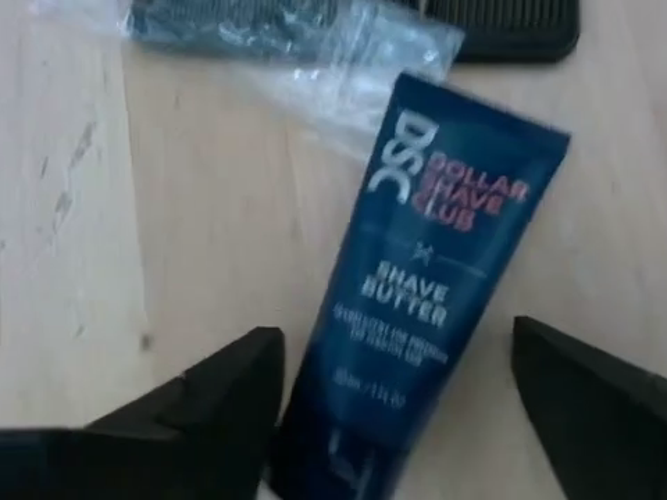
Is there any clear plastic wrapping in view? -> Yes, near the top.
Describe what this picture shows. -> A dark blue Dollar Shave Club tube lies on a pale wooden surface between two dark gripper fingers, with clear plastic packaging and a black ridged object behind it.
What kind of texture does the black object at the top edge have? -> Parallel ridges
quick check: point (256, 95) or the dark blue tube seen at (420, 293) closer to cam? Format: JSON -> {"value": "dark blue tube seen at (420, 293)"}
